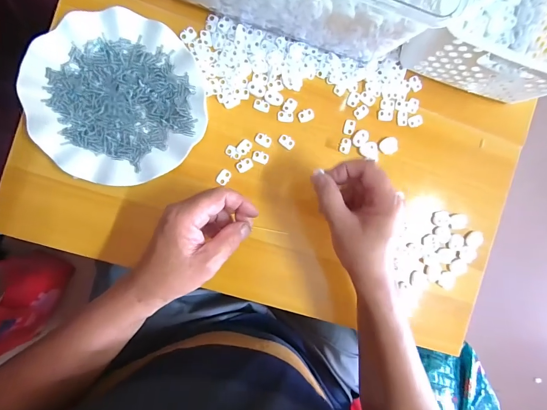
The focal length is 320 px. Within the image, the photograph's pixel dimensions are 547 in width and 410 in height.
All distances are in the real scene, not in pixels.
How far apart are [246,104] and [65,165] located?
210mm

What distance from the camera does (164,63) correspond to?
364 mm

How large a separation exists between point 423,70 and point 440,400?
2.174 ft

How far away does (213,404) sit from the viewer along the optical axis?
276 millimetres

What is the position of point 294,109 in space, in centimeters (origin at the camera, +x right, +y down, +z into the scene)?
(2.7, -11.7, 39.2)

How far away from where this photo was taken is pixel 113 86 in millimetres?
360

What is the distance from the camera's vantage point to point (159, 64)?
364mm

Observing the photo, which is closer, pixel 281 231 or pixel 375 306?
pixel 375 306

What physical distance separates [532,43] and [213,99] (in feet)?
1.368

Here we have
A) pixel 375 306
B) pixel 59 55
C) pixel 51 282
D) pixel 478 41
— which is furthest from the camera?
pixel 51 282

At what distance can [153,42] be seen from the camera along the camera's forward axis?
14.19 inches

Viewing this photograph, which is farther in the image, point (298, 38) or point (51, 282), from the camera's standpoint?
point (51, 282)

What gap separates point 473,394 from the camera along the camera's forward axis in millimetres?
685

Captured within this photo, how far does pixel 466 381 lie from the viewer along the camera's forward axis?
0.686 m

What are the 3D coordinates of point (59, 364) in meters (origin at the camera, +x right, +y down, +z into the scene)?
(-0.194, 0.145, 0.288)

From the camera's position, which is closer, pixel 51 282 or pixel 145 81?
pixel 145 81

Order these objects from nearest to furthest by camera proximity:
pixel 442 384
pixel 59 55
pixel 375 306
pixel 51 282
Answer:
pixel 375 306 → pixel 59 55 → pixel 442 384 → pixel 51 282

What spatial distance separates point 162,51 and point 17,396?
0.363 m

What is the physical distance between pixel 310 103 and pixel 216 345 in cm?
31.3

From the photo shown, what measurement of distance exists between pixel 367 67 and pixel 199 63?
20.5 cm

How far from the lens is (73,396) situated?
0.287 m

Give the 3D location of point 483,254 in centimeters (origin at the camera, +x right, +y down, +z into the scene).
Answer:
(28.3, 6.7, 41.8)

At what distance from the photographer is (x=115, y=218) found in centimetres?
37.1
